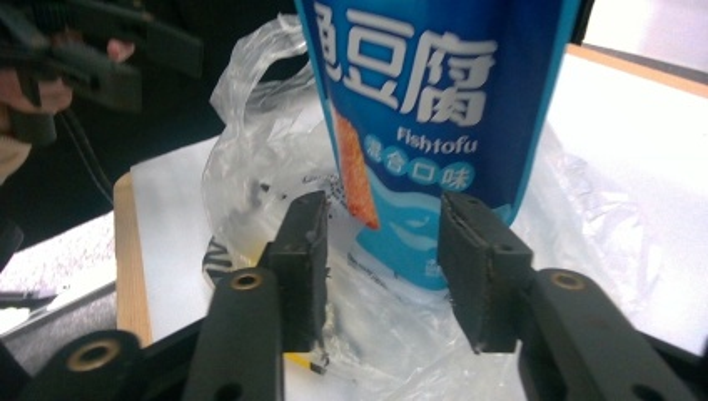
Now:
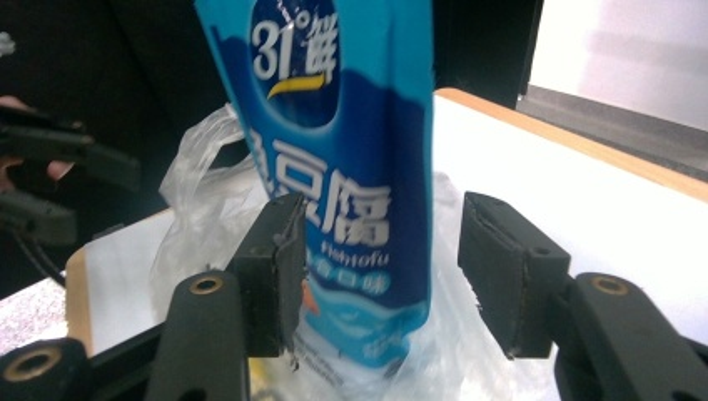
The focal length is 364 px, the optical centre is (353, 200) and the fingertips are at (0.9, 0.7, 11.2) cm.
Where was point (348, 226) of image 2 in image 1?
[436, 98]
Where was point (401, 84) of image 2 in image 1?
out of view
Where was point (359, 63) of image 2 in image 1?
out of view
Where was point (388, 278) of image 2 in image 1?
[472, 172]
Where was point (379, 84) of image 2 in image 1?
out of view
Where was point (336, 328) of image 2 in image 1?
[399, 240]
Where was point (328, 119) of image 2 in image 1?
out of view
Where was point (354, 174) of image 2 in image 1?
[455, 25]
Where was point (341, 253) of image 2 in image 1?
[421, 138]
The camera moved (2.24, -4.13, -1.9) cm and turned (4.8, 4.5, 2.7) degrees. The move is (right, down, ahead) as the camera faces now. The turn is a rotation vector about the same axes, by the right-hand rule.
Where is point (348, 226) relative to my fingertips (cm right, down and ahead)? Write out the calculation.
Same point in image 1: (436, 98)
Lens distortion: small
Corrected for the turn = (436, 98) rotated by (-4.8, -4.5, -2.7) degrees = (401, 128)
Disparity in y = 128 - 226 = -98 px
Pixels from centre = 128 - 200 = -72 px
Depth = (focal length · move down - pixels from centre · move ahead) / disparity = (364 · (-4.13) - (-72) · (-1.9)) / (-98) = (-1503.32 - 136.8) / (-98) = -1640.12 / (-98) = 16.7 cm
Right of the camera = (x - centre x) · depth / focal length = (348 - 353) · 16.7 / 364 = -0.2 cm
Down from the camera = (y - centre y) · depth / focal length = (226 - 200) · 16.7 / 364 = 1.2 cm
From the fingertips = (right, down, depth) - fingertips = (-0.2, 1.2, 16.7) - (0.9, 0.7, 11.2) = (-1.1, 0.5, 5.5) cm
Between the fingers? no
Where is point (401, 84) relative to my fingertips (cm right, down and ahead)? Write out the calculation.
Same point in image 1: out of view, so can't triangulate
Depth by eye ≈ 12.7 cm
Right of the camera = (x - centre x) · depth / focal length = (401 - 353) · 12.7 / 364 = 1.7 cm
Down from the camera = (y - centre y) · depth / focal length = (84 - 200) · 12.7 / 364 = -4.0 cm
From the fingertips = (right, down, depth) - fingertips = (1.7, -4.0, 12.7) - (0.9, 0.7, 11.2) = (0.8, -4.7, 1.5) cm
Between the fingers? no
